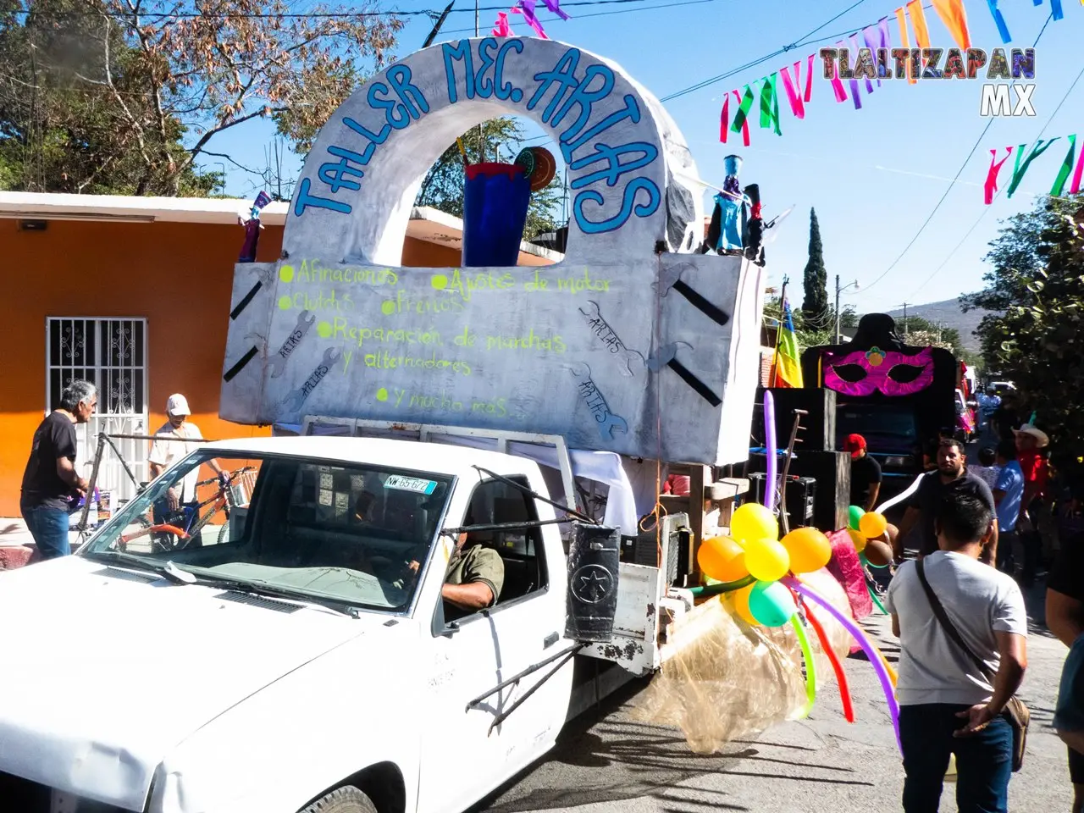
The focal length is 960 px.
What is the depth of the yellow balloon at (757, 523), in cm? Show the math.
Edges: (729, 525), (778, 525)
Physical size ≈ 23.4 cm
Size in pixels = 778 - 729 = 49 px
Distance = focal length · physical size / size in pixels = 960 · 23.4 / 49 = 458.4 cm
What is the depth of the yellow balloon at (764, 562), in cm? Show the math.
Edges: (744, 560), (790, 560)
Physical size ≈ 21.3 cm
Size in pixels = 790 - 744 = 46 px
Distance = focal length · physical size / size in pixels = 960 · 21.3 / 46 = 444.5 cm
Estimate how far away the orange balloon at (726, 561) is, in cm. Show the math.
Edges: (697, 559), (744, 559)
Physical size ≈ 22.6 cm
Size in pixels = 744 - 697 = 47 px
Distance = focal length · physical size / size in pixels = 960 · 22.6 / 47 = 461.6 cm
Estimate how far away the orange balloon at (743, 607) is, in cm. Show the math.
Edges: (750, 584), (756, 626)
Physical size ≈ 21.0 cm
Size in pixels = √((756 - 750)² + (626 - 584)²) = 42 px
Distance = focal length · physical size / size in pixels = 960 · 21.0 / 42 = 480.0 cm
